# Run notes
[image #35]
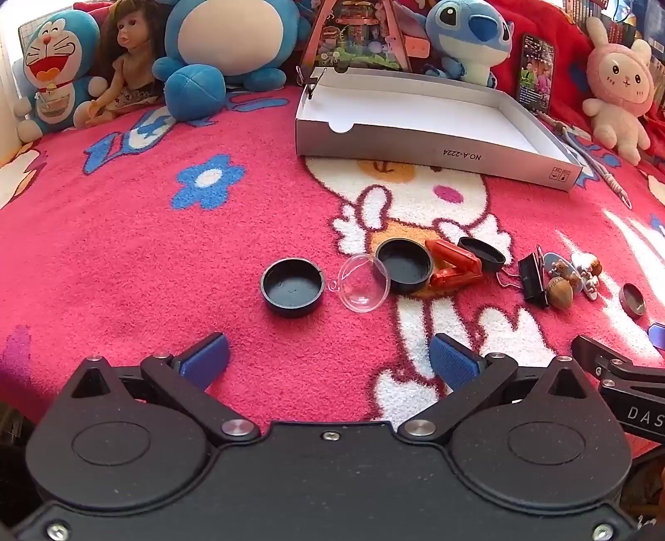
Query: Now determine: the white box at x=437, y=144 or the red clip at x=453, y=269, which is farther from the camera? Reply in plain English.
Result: My answer is the white box.
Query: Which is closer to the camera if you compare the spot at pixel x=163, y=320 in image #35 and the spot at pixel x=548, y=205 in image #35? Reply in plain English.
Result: The closer one is the spot at pixel x=163, y=320 in image #35.
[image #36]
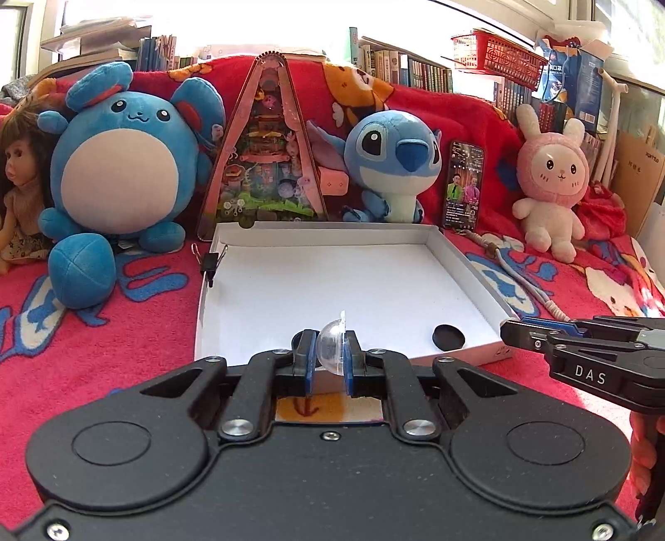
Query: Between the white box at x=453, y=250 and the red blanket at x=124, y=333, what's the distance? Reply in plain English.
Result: Looks like 38.5 centimeters.
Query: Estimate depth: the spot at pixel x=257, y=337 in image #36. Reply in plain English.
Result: The camera is 25.6 centimeters from the spot at pixel x=257, y=337 in image #36.
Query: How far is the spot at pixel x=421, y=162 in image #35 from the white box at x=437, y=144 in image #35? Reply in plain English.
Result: Best guess: 2.3 centimeters.
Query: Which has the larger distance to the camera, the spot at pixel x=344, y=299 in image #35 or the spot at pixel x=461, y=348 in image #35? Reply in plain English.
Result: The spot at pixel x=344, y=299 in image #35 lies farther out.
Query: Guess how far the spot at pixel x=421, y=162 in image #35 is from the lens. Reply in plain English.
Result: Its depth is about 25.5 centimeters.
